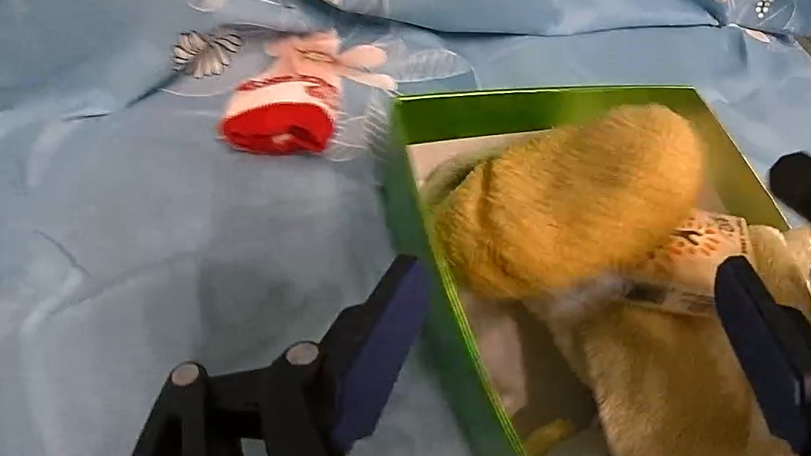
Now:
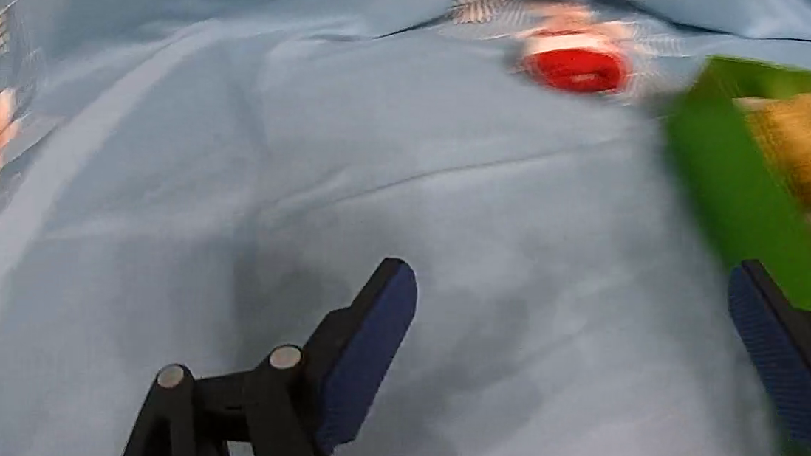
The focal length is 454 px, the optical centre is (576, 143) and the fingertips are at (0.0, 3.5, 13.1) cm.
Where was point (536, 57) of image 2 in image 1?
[226, 122]
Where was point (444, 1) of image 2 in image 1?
[166, 61]
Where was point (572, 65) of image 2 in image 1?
[266, 126]
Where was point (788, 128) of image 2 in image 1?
[503, 180]
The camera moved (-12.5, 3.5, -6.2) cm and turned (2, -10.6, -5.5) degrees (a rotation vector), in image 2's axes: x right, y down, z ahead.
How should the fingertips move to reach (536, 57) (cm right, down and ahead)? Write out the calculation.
Same point in image 1: (226, 122)
Lens distortion: too large to triangulate
Estimated depth ≈ 28.8 cm
Right of the camera = (x − centre x) × depth / focal length = (536 − 576) × 28.8 / 454 = -2.5 cm
Down from the camera = (y − centre y) × depth / focal length = (57 − 143) × 28.8 / 454 = -5.5 cm
Offset = (right, down, depth) − fingertips = (-2.5, -5.5, 28.8) − (0.0, 3.5, 13.1) = (-2.5, -9.0, 15.7) cm
Between the fingers? no
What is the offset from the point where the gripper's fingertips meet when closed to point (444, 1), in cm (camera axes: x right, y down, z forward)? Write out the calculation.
Same point in image 1: (166, 61)
Lens distortion: too large to triangulate
Estimated depth ≈ 31.1 cm
Right of the camera ≈ -9.7 cm
Down from the camera ≈ -10.4 cm
Offset = (right, down, depth) − fingertips = (-9.7, -10.4, 31.1) − (0.0, 3.5, 13.1) = (-9.7, -13.9, 18.0) cm
Between the fingers? no
